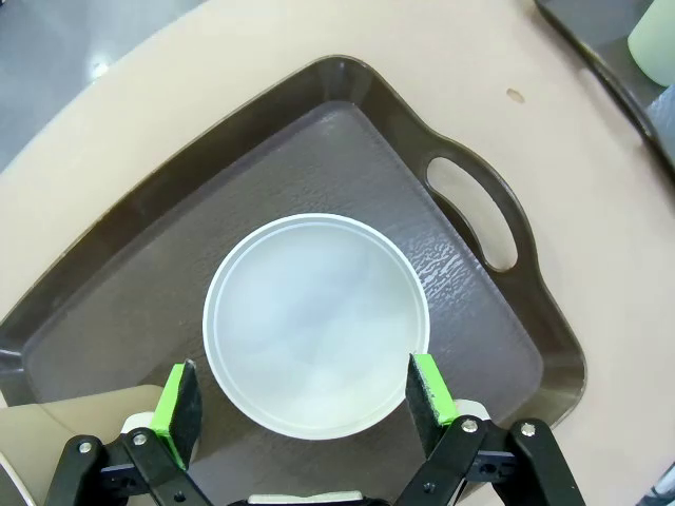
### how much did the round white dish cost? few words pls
Can't tell from the photo

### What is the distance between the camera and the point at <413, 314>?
Approx. 18.6 centimeters

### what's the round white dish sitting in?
The round white dish is in a dark brown tray with a handle.

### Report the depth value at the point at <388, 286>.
Approx. 20.0 centimeters

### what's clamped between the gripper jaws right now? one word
Nothing

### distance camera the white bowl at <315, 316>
Approx. 22.1 centimeters

